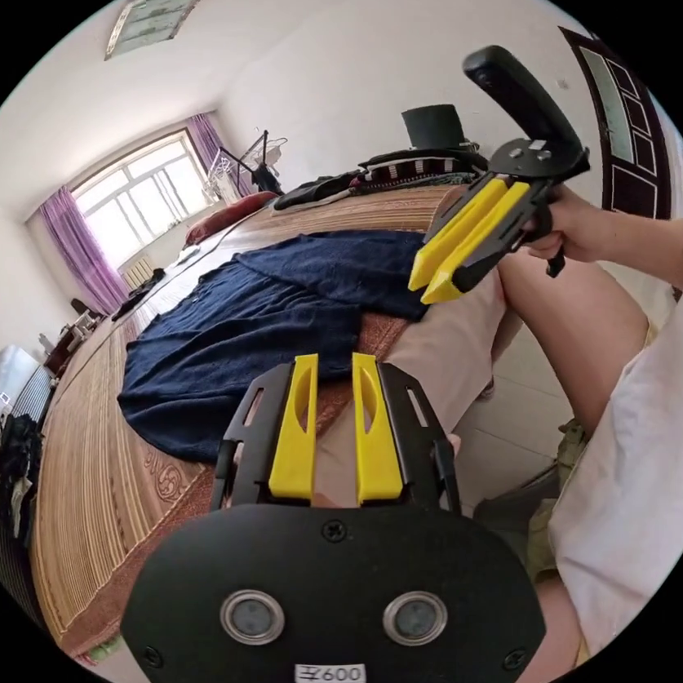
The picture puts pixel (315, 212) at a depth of 0.819 m.
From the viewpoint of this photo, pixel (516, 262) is 0.372 m away.
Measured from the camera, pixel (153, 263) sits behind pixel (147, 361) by 3.359 m.
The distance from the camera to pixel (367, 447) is 0.074 m.
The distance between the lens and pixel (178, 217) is 4.023 m.
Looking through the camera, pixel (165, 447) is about 0.223 m away.
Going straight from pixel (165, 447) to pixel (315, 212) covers 0.880 m.
